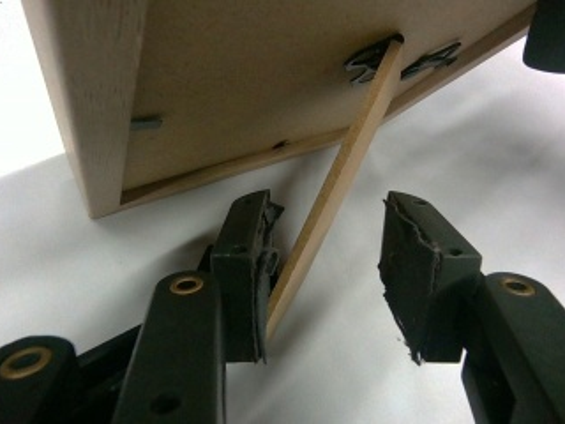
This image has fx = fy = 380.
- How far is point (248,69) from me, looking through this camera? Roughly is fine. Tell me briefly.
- 7 centimetres.
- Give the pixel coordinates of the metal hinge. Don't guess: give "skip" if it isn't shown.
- (373,60)
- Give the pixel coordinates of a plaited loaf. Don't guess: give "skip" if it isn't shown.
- skip
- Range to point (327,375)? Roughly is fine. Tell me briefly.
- I'd say 12 centimetres.
